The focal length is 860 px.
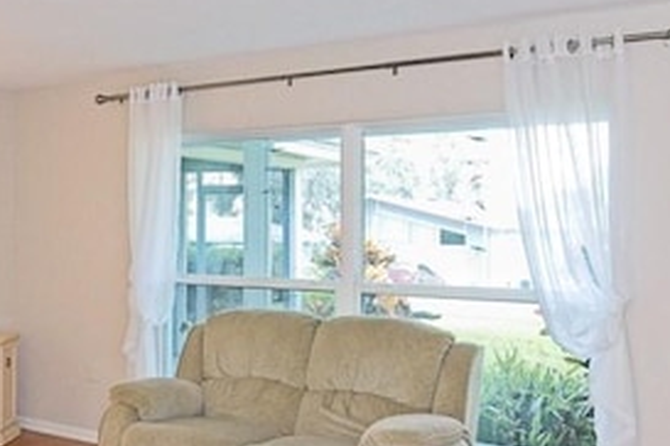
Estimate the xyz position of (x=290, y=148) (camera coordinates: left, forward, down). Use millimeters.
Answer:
(268, 5037, -435)

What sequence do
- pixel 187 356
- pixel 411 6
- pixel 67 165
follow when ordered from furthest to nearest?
pixel 67 165, pixel 187 356, pixel 411 6

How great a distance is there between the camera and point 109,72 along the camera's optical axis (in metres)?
5.39

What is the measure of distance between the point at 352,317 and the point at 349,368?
0.30 metres

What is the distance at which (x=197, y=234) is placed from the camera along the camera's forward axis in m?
5.39

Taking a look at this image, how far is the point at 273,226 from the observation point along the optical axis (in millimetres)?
5123

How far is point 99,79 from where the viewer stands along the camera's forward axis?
5.55m

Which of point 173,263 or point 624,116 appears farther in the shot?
point 173,263

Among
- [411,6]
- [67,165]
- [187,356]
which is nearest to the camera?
[411,6]

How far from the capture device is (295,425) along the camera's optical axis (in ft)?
14.0

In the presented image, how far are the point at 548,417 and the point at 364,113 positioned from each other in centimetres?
177

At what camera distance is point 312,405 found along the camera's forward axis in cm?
424

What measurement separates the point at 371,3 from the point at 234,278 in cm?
201

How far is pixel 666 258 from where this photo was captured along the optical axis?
4.12m

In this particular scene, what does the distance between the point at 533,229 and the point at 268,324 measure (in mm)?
1379

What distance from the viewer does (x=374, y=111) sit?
4692mm

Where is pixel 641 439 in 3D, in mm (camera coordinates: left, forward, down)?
(-1305, 4145, 953)

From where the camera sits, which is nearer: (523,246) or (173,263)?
(523,246)

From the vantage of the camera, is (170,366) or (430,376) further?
(170,366)

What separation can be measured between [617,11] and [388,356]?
1869 mm

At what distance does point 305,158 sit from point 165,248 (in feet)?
3.39

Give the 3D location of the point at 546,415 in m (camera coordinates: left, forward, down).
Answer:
(-0.98, 4.46, 0.93)

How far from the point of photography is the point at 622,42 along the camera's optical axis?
412 centimetres
